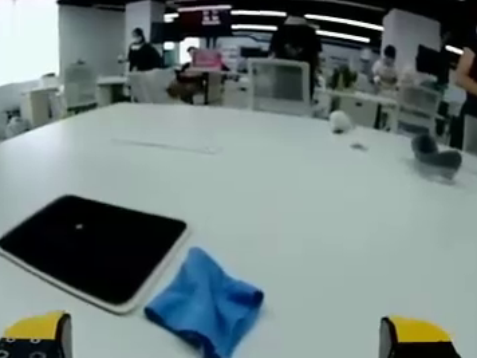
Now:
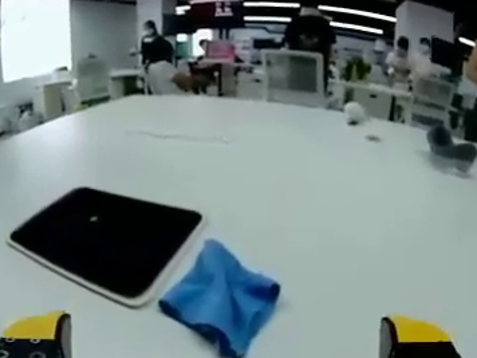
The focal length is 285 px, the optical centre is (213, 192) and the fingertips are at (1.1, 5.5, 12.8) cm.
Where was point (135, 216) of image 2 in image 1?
[121, 224]
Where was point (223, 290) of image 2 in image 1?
[206, 297]
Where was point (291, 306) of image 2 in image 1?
[273, 313]
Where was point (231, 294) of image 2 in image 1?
[214, 301]
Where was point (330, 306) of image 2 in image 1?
[313, 312]
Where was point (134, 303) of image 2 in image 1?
[120, 310]
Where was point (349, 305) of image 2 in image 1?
[332, 310]
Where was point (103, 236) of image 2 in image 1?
[89, 244]
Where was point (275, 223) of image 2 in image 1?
[258, 231]
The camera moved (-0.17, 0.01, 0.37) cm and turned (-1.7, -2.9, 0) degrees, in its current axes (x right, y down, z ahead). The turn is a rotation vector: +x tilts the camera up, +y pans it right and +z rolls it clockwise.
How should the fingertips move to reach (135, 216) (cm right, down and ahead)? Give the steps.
In image 1: (121, 224)
Lens distortion: small
With the camera's turn undone = (121, 224) rotated by (1.7, 2.9, 0) degrees = (137, 215)
Shift in x = 137 - 135 = 2 px, too small to triangulate
Depth by eye ≈ 35.5 cm
Right of the camera ≈ -10.0 cm
Down from the camera ≈ 3.0 cm
Offset = (right, down, depth) - fingertips = (-10.0, 3.0, 35.5) - (1.1, 5.5, 12.8) = (-11.1, -2.5, 22.7) cm
Is that point where the fingertips would close? no
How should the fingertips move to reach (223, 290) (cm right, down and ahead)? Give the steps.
In image 1: (206, 297)
Lens distortion: small
With the camera's turn undone = (206, 297) rotated by (1.7, 2.9, 0) degrees = (220, 287)
Shift in x = 220 - 223 = -3 px, too small to triangulate
Depth by eye ≈ 22.6 cm
Right of the camera ≈ 0.8 cm
Down from the camera ≈ 8.1 cm
Offset = (right, down, depth) - fingertips = (0.8, 8.1, 22.6) - (1.1, 5.5, 12.8) = (-0.3, 2.6, 9.8) cm
Is that point where the fingertips would close? no
